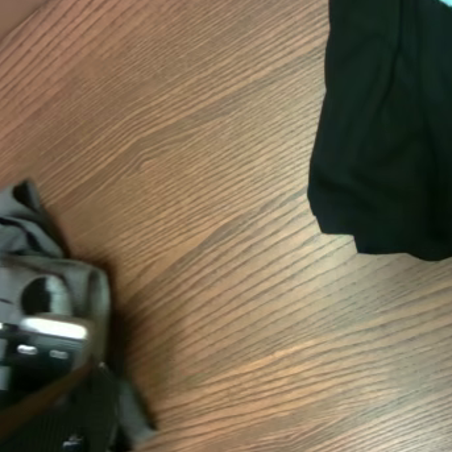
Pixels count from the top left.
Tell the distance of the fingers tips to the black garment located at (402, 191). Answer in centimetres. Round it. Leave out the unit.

24

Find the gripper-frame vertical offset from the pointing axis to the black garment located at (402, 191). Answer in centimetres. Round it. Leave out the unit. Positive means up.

-3

